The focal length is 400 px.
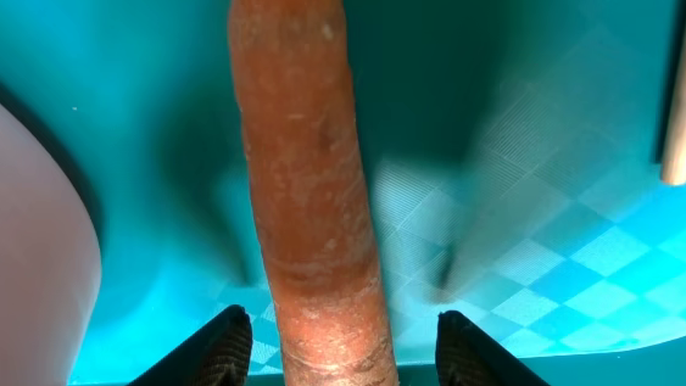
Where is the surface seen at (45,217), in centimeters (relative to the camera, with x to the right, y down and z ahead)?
(-5.4, 0.4, 7.2)

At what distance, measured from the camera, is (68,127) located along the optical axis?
0.077 m

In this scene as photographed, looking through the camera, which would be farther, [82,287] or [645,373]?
[645,373]

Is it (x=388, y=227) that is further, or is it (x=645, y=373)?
(x=645, y=373)

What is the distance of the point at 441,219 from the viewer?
0.084m

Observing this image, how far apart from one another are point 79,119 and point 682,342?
0.153 meters

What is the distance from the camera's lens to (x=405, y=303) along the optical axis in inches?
4.09

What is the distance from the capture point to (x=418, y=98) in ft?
0.221

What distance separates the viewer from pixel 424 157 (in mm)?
75

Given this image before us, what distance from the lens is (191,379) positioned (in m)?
0.063

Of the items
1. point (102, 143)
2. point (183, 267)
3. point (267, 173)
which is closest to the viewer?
point (267, 173)

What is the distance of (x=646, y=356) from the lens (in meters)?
0.108

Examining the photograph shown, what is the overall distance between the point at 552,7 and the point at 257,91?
4.4 centimetres

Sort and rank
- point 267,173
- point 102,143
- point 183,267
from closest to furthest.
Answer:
point 267,173, point 102,143, point 183,267

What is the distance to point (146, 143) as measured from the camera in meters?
0.078

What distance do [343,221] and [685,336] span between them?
0.345 ft

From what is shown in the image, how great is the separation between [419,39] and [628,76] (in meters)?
0.034

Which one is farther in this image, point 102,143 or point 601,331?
point 601,331

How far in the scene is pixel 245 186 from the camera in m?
0.083

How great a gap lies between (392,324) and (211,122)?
0.072 metres

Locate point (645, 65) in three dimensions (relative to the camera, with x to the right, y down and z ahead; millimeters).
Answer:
(47, -20, 61)

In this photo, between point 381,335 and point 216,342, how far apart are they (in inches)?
1.25

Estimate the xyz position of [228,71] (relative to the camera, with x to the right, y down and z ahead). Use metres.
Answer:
(-0.020, -0.021, 0.068)
